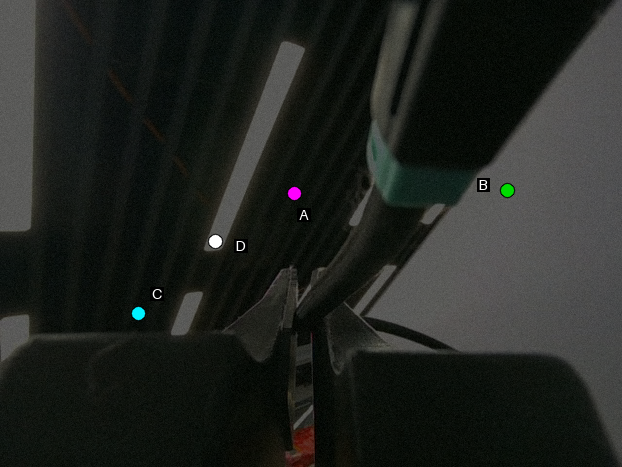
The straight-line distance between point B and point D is 1.53 metres.
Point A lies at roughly 1.99 metres from the camera.
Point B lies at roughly 0.62 metres from the camera.
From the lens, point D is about 1.91 metres away.
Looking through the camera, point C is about 2.16 metres away.
